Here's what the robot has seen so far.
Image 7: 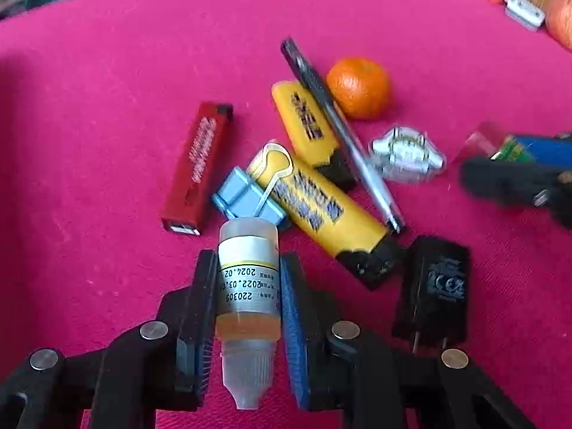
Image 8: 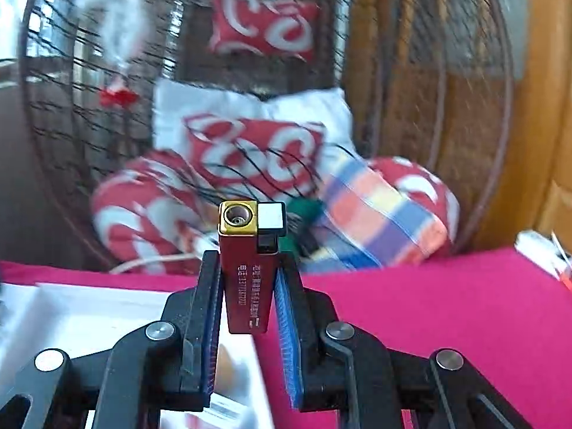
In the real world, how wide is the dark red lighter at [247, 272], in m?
The real-world width of the dark red lighter at [247, 272] is close to 0.017 meters.
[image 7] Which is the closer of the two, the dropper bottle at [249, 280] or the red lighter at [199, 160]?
Of the dropper bottle at [249, 280] and the red lighter at [199, 160], the shallower in depth is the dropper bottle.
